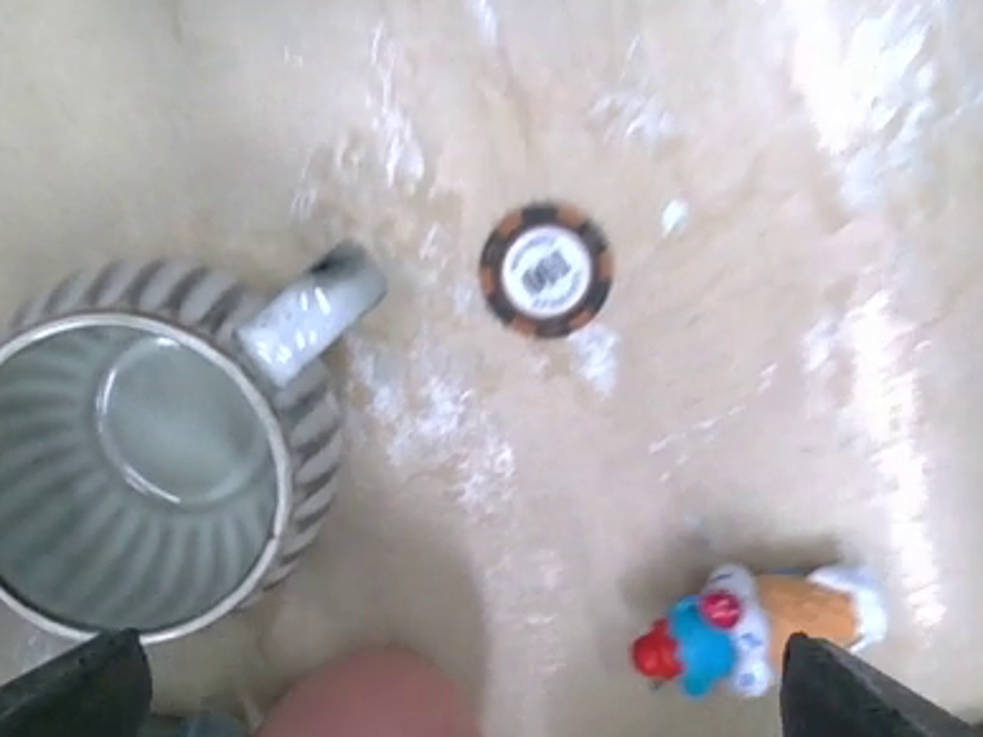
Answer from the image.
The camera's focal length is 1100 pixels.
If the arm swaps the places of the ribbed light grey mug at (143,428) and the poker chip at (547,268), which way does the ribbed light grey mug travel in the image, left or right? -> Right.
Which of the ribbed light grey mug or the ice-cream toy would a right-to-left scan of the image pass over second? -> The ribbed light grey mug.
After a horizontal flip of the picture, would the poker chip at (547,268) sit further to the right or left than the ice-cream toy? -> Right.
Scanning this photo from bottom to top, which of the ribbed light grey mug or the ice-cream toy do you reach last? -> The ribbed light grey mug.
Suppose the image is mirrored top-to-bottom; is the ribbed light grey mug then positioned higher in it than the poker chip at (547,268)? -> Yes.
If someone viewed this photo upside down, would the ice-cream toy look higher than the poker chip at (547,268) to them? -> Yes.
